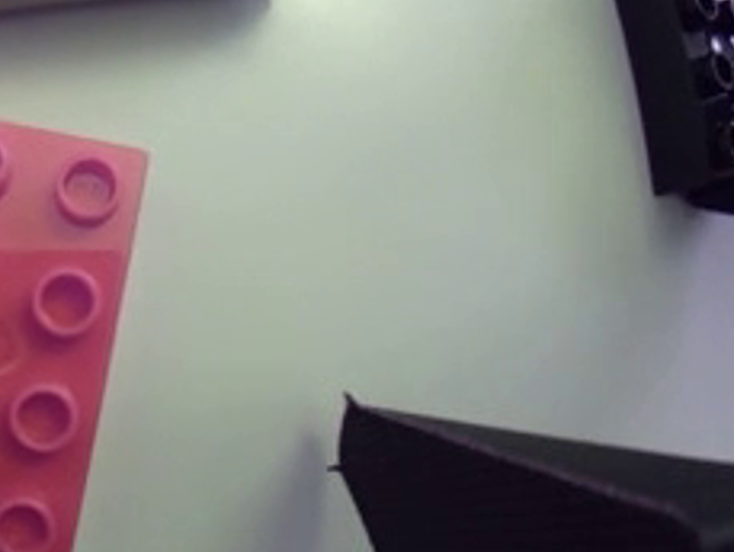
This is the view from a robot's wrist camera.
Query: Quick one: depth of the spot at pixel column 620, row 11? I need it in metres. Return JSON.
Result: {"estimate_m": 0.165}
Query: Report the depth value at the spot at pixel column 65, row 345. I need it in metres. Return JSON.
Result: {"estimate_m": 0.089}
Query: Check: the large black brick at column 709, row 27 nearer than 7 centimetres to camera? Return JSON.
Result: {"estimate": false}
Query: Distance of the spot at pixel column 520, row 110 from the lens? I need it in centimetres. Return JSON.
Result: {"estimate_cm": 14.9}
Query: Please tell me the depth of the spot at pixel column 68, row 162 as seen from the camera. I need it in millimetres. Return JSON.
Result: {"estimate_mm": 89}
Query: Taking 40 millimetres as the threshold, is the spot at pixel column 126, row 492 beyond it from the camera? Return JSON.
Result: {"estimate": true}
